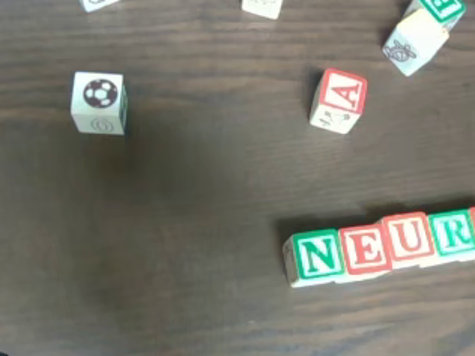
If the cube at (99,96) started tipping sideways toward the green block at (453,233), which side of the cube at (99,96), left or right as the camera sees it, would need a brace?
right
If a robot told to pick up whichever of the green block at (453,233) or the cube at (99,96) is on the right grabbed the wrong one, which did it grab?
the cube
